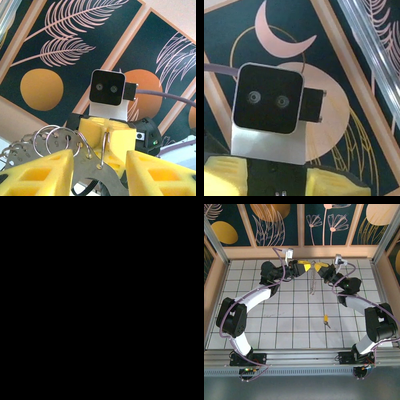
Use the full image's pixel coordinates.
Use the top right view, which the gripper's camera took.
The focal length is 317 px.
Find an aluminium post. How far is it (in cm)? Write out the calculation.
Pixel: (379, 62)
Edge pixels: (369, 66), (387, 57)
Size in pixels = sqrt((387 - 369)^2 + (66 - 57)^2) = 20 px
True size ≈ 4.9 cm
Distance from the camera = focal length * true size / size in pixels = 317 * 4.9 / 20 = 77.7 cm
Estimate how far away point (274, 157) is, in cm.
20.1
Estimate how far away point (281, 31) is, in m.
0.812
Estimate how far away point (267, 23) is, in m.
0.809
